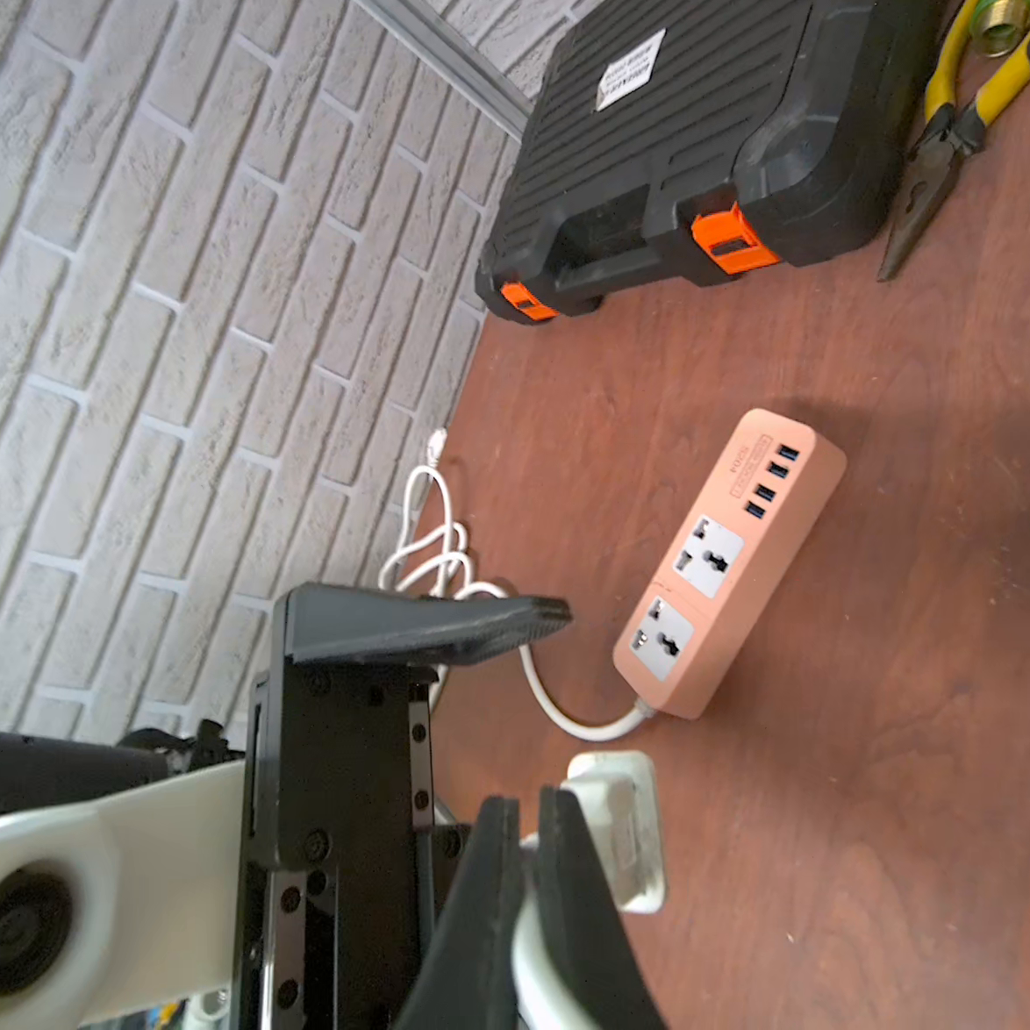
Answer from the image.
Q: In pixel coordinates with the origin at the top-left and y increasing downward, which has the smaller y value: the black toolcase or the salmon-pink rectangular power strip?
A: the black toolcase
Q: If the arm reached for the image centre instead of the black toolcase, which way would it need to shift to reach the black toolcase, right or left?
A: right
